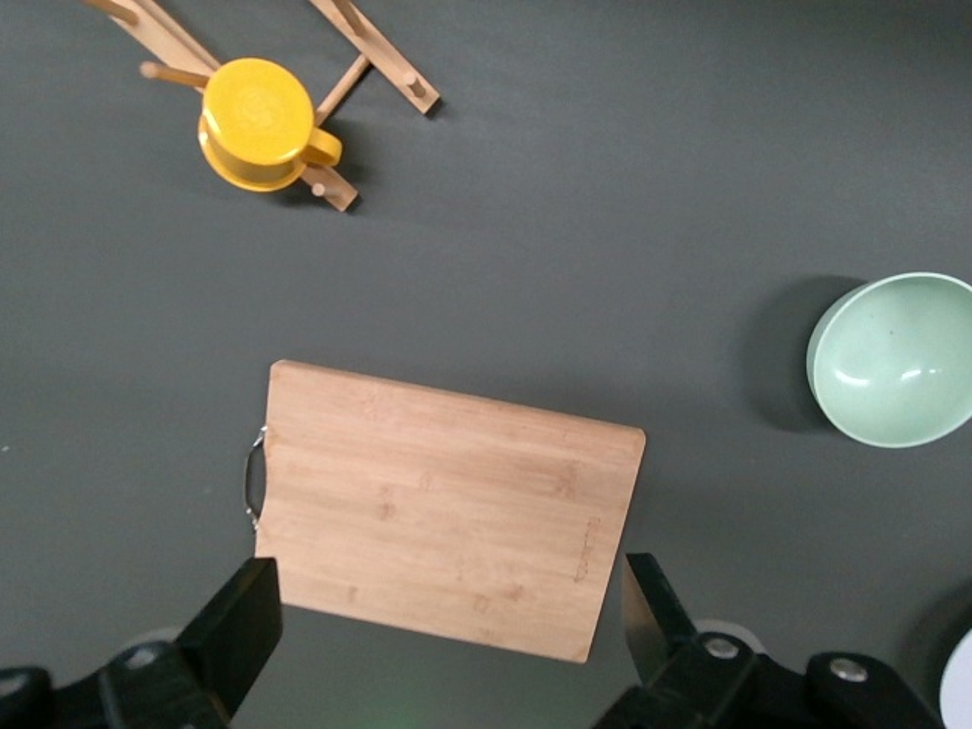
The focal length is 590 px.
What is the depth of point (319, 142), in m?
0.403
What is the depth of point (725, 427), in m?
0.510
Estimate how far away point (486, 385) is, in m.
0.514
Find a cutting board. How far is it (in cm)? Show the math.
Pixel: (427, 509)
Opposite edges: (268, 479), (617, 547)
Span in the image = √((617 − 268)² + (547 − 479)²) = 356 px
True span ≈ 32.4 cm
Distance from the camera = focal length × true span / span in the image = 590 × 32.4 / 356 = 53.7 cm
